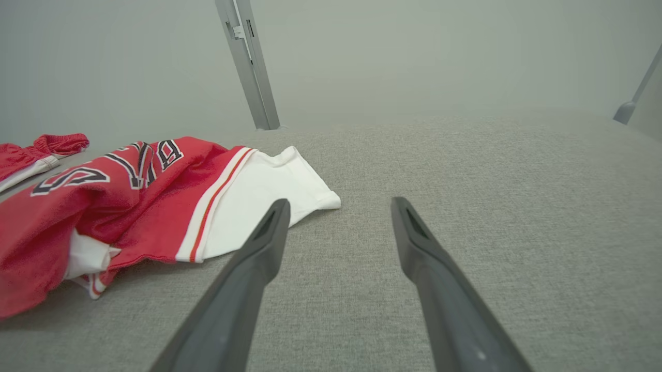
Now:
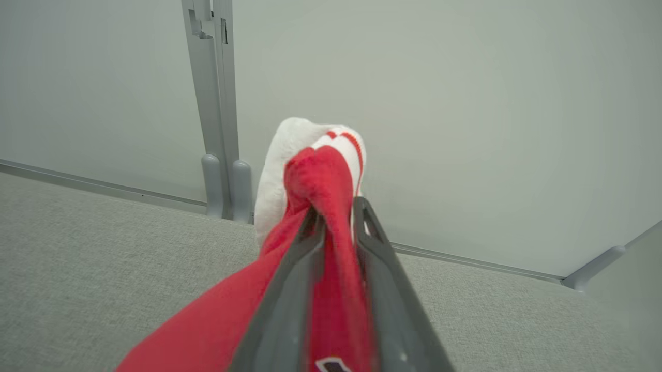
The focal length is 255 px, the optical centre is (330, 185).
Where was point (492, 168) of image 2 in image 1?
[474, 61]
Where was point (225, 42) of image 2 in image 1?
[253, 35]
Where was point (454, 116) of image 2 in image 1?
[425, 29]
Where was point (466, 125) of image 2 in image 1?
[437, 32]
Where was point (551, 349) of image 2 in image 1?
[524, 120]
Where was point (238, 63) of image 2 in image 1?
[264, 48]
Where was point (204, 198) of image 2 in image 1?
hidden
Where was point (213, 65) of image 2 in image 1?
[248, 55]
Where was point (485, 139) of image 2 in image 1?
[458, 39]
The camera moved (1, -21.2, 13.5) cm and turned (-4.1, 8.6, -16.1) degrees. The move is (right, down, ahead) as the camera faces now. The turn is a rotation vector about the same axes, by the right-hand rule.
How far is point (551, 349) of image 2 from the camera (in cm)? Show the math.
In image 1: (524, 120)
Lens distortion: too large to triangulate
Depth by eye ≈ 24.5 cm
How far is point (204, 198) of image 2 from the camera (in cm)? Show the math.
In image 1: hidden, so can't triangulate
Depth by eye ≈ 62.9 cm
